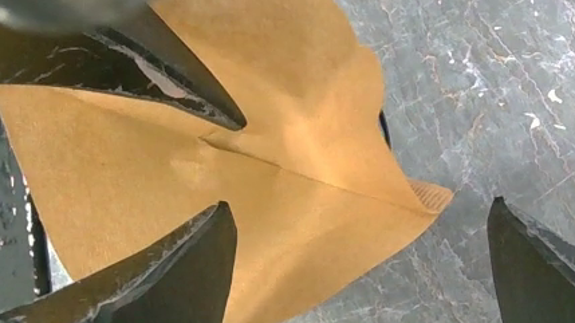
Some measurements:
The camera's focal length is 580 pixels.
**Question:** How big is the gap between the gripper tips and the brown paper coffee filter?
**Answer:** around 4.9 cm

